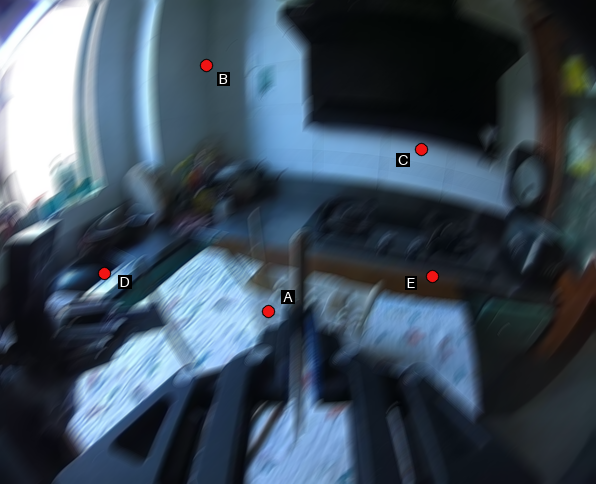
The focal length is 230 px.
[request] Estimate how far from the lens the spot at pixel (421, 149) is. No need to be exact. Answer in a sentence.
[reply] The distance between the lens and the spot at pixel (421, 149) is 86 cm.
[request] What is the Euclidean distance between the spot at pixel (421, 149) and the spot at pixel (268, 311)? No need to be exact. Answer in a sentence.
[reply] Between the spot at pixel (421, 149) and the spot at pixel (268, 311), the distance is 98 cm.
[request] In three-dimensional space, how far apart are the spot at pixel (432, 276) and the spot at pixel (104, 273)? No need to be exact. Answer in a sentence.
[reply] As the crow flies, the spot at pixel (432, 276) to the spot at pixel (104, 273) is 114 cm.
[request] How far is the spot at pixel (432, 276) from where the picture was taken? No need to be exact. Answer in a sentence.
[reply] The spot at pixel (432, 276) is at a depth of 60 cm.
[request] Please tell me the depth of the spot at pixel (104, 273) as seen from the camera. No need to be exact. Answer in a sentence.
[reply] The distance from the camera to the spot at pixel (104, 273) comes out to 65 cm.
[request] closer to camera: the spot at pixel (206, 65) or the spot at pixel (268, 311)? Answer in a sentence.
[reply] Between the spot at pixel (206, 65) and the spot at pixel (268, 311), the one more in the foreground is the spot at pixel (268, 311).
